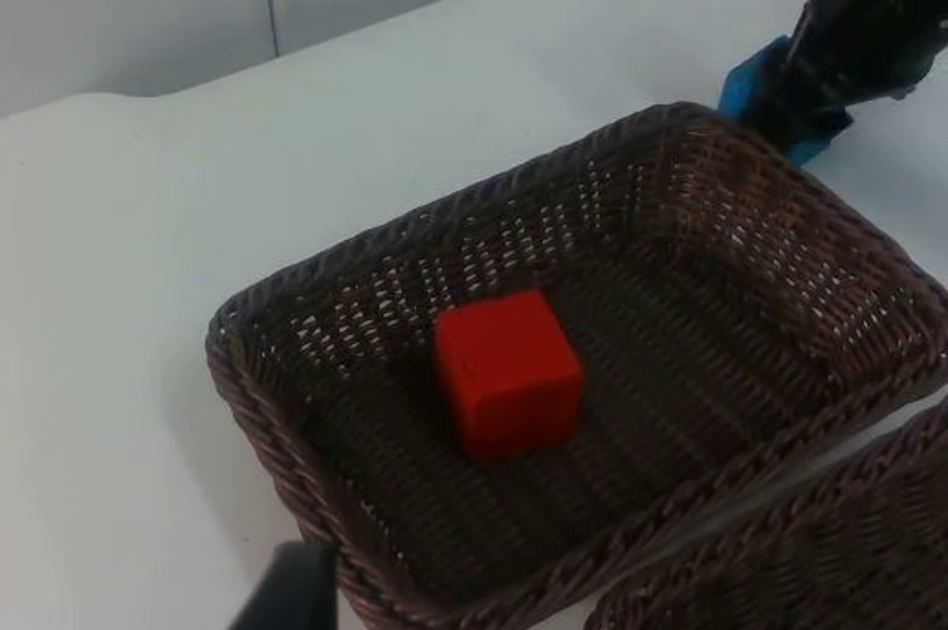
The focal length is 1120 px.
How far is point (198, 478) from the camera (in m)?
0.521
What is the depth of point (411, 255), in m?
0.526
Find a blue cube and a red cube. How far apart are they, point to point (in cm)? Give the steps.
Blue cube: pixel (741, 88), depth ≈ 61.1 cm
Red cube: pixel (508, 374), depth ≈ 46.9 cm
Gap across the image ≈ 20.4 cm
Depth gap = 61.1 − 46.9 = 14.2 cm
Total distance = √(gap across the image² + depth gap²) = √(20.4² + 14.2²) = 24.9 cm
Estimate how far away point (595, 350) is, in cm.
54.4
